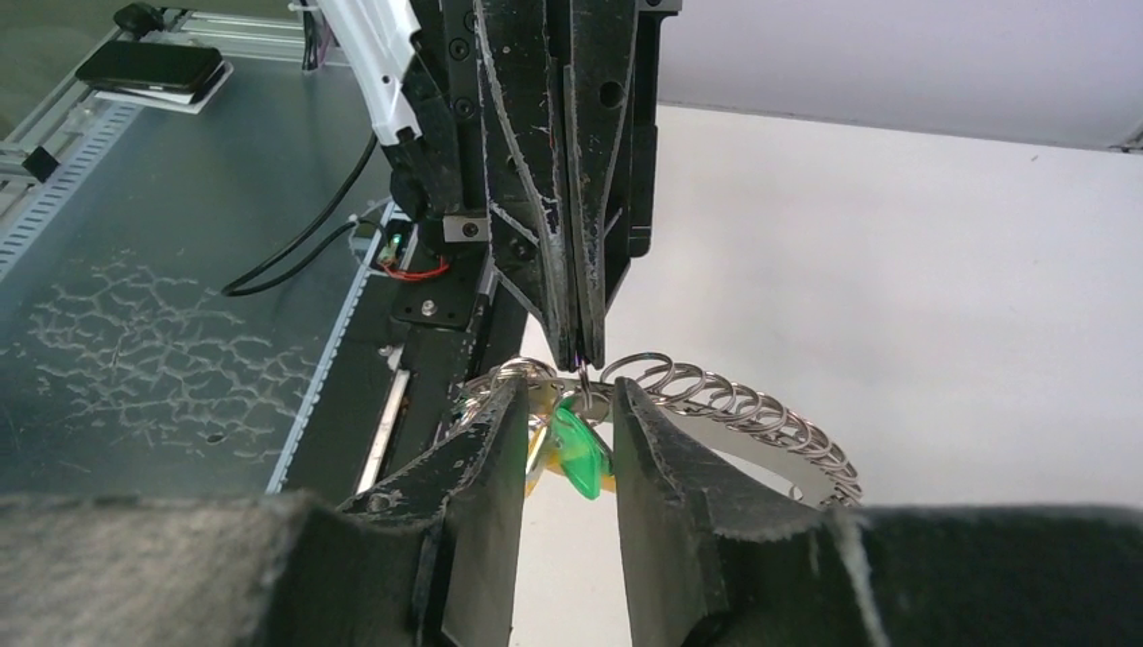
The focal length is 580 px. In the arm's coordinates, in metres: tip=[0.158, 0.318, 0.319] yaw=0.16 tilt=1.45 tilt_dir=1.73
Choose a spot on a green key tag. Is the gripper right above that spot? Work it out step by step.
Green key tag: at (581, 454)
Where the gripper would land: (572, 433)
Gap right in the picture ≈ 0.002 m
Gap up in the picture ≈ -0.003 m
Picture right, in the arm's axes = (cos(yaw), sin(yaw)) = (cos(0.16), sin(0.16)) = (0.987, 0.159)
Picture up, in the arm's axes = (-sin(yaw), cos(yaw)) = (-0.159, 0.987)
Move = gap right * picture right + gap up * picture up = 0.002 * (0.987, 0.159) + (-0.003) * (-0.159, 0.987) = (0.002, -0.003) m
Goal = tip + move = (0.158, 0.318) + (0.002, -0.003) = (0.160, 0.315) m
Length of the move = sqrt(0.002^2 + (-0.003)^2) = 0.004 m
Lined up (within 0.02 m)? 0.004 < 0.02, so yes
